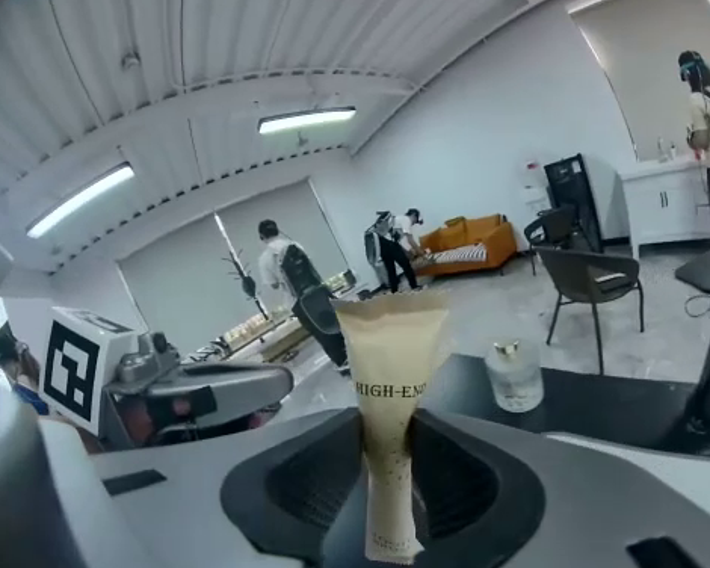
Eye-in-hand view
Would you say pixel (402, 95) or pixel (540, 185) is farther from the camera?
Pixel (402, 95).
Is pixel (535, 136) nearer to the point the photo was taken from than pixel (237, 218)? Yes or no?
Yes.
what is distance of pixel (311, 100) to the camera
I need it in metres.
2.37 meters.
